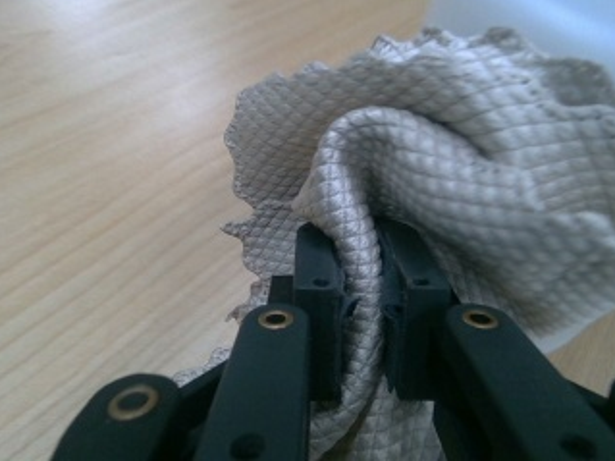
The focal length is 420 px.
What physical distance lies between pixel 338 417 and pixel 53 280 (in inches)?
5.28

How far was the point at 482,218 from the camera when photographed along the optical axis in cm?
8.1

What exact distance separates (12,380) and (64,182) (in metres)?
0.091

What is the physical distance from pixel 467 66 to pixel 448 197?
2.7cm

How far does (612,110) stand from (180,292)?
0.480ft

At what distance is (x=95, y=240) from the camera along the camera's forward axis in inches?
6.95

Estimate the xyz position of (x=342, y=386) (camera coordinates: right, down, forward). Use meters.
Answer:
(0.007, 0.032, 0.086)

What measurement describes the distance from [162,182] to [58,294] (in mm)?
66

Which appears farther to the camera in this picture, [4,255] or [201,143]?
[201,143]

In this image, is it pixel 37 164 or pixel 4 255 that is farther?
pixel 37 164

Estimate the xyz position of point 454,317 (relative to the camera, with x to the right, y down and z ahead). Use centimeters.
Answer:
(2.5, 1.5, 7.1)

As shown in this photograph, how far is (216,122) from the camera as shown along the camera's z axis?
22.5 centimetres

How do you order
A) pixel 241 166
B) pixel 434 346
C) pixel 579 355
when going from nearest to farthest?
pixel 434 346
pixel 241 166
pixel 579 355

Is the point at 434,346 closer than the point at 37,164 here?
Yes

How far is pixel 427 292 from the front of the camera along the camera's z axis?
0.076 metres

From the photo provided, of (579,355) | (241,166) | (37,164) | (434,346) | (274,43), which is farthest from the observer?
(274,43)

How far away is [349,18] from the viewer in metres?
0.298

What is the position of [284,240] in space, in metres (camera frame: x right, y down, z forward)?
(-0.007, 0.003, 0.131)

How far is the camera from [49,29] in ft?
0.876

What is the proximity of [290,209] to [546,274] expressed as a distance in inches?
2.83

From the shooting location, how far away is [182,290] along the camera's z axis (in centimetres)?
16.6

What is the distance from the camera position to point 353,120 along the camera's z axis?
0.294ft

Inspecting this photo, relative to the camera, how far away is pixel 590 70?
86 millimetres
